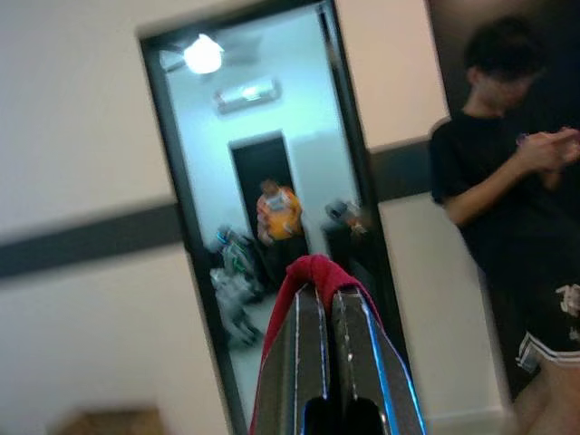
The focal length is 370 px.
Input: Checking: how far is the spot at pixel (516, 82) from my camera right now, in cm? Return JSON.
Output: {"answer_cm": 94.6}
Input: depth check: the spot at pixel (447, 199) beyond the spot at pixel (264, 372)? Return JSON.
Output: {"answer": true}
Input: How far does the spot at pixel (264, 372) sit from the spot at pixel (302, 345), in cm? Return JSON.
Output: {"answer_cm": 1.0}
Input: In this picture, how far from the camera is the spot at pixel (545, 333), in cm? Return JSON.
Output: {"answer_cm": 99.7}
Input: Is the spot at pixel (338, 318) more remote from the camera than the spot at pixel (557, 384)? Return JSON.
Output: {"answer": false}
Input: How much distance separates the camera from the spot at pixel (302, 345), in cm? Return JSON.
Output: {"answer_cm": 7.4}
